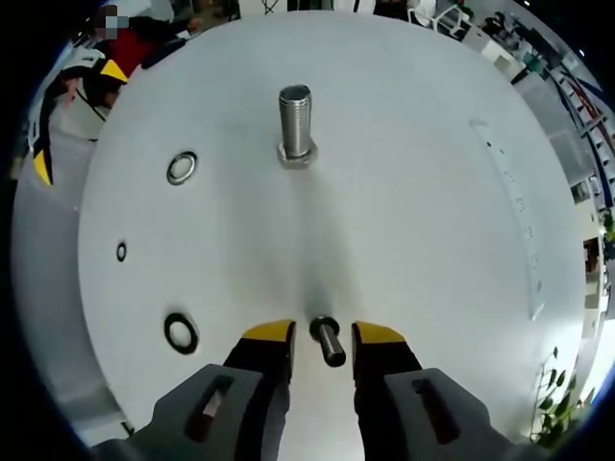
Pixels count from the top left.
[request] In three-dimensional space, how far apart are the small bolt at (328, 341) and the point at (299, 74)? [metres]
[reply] 0.258m
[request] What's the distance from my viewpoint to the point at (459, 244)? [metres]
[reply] 0.149m
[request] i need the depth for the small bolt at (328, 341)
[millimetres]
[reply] 90mm
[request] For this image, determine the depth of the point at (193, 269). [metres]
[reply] 0.133m
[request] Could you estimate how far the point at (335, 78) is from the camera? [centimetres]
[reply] 18.4cm
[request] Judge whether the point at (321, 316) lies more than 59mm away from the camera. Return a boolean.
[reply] True
